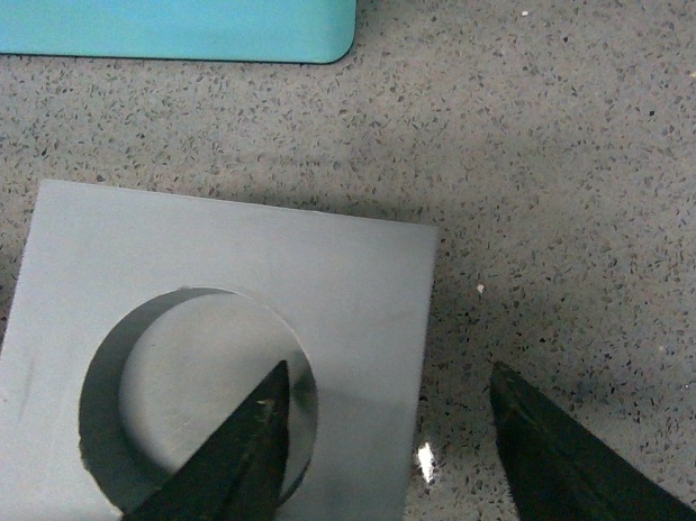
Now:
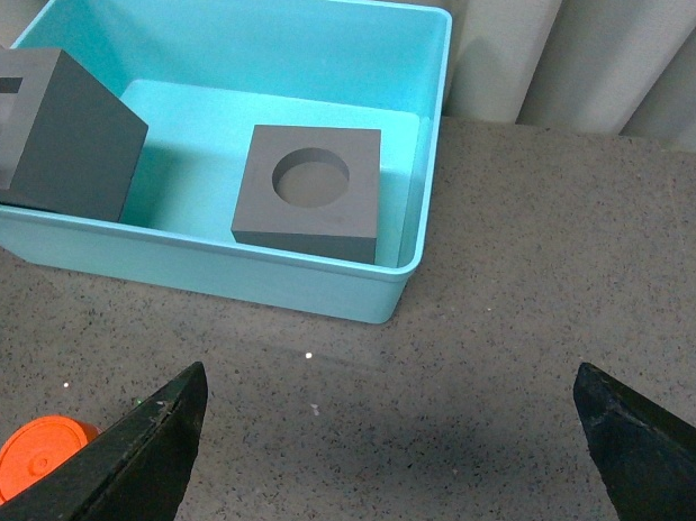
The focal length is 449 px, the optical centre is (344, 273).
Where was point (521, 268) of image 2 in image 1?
out of view
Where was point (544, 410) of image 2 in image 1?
[625, 172]
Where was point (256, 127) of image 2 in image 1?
out of view
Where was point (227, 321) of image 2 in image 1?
[70, 97]
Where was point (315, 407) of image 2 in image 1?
hidden
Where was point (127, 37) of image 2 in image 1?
out of view
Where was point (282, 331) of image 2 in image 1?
[167, 100]
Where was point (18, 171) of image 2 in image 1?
out of view
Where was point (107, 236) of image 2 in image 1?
out of view
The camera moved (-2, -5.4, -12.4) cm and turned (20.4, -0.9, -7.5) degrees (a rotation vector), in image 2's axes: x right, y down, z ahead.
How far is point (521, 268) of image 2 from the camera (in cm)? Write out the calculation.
In image 1: out of view, so can't triangulate
Depth ≈ 34.9 cm
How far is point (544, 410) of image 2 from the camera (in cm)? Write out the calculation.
In image 1: (625, 172)
Lens distortion: small
Corrected for the turn = (625, 172) rotated by (-20.4, 0.9, 7.5) degrees = (635, 372)
Parallax in x = 635 - 544 = 91 px
Pixels from centre = 635 - 344 = 291 px
Depth = (focal length × move right - pixels from centre × move ahead) / parallax = (449 × (-2) - 291 × (-12.4)) / 91 = (-898 - (-3608.4)) / 91 = 2710.4 / 91 = 29.8 cm
